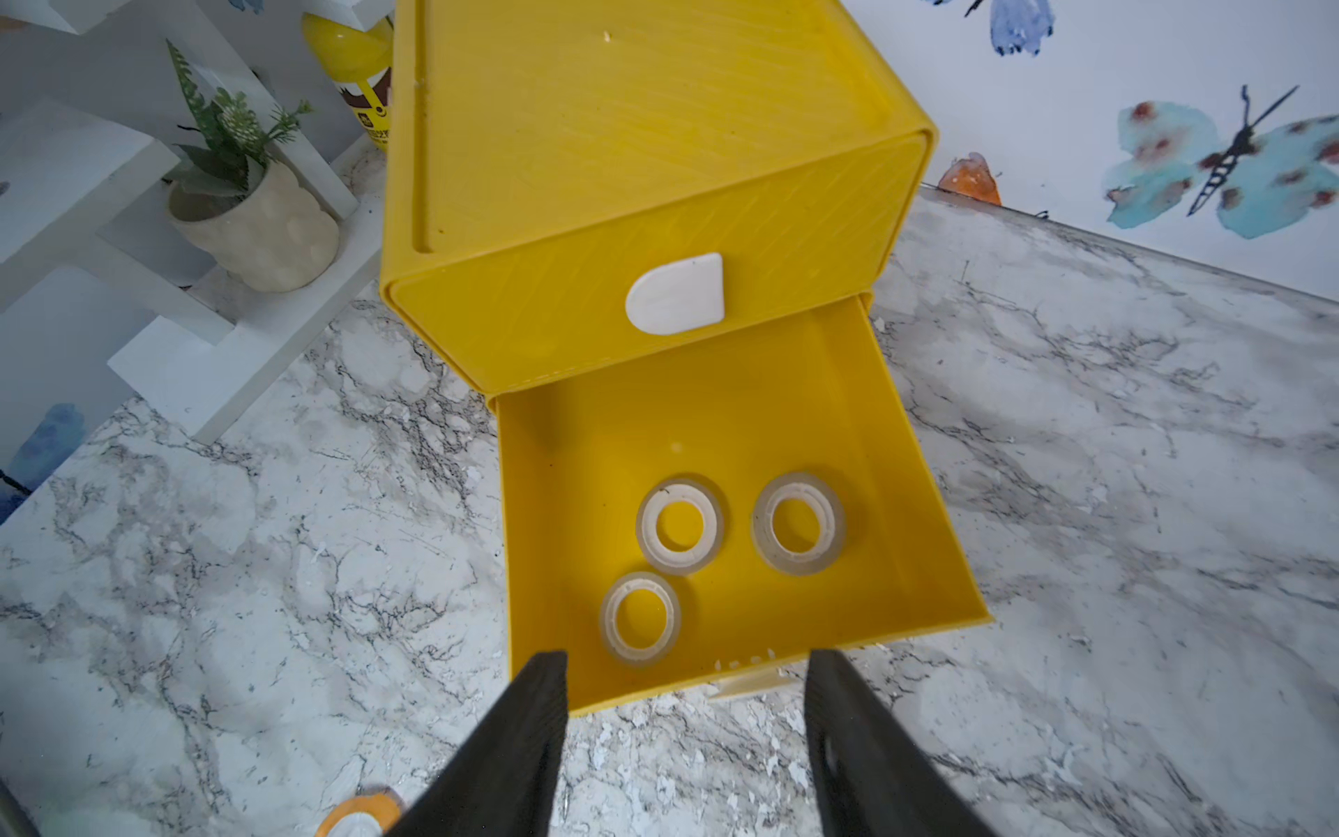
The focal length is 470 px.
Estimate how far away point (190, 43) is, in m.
0.343
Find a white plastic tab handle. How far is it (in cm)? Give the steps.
Location: (676, 298)
Endpoints: (625, 309), (722, 286)
Size in pixels = sqrt((722 - 625)**2 + (309 - 286)**2) = 100 px
Actual size ~ 3.7 cm
Depth = focal length * actual size / size in pixels = 470 * 3.7 / 100 = 17.4 cm
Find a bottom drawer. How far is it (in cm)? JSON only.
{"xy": [750, 405], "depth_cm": 27.5}
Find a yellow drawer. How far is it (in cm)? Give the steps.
Location: (616, 137)
Endpoints: (387, 198), (911, 198)
Size in pixels = 911 - 387 = 524 px
Actual size ~ 18.6 cm
Depth = focal length * actual size / size in pixels = 470 * 18.6 / 524 = 16.7 cm
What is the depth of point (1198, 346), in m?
0.346
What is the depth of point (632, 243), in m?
0.158
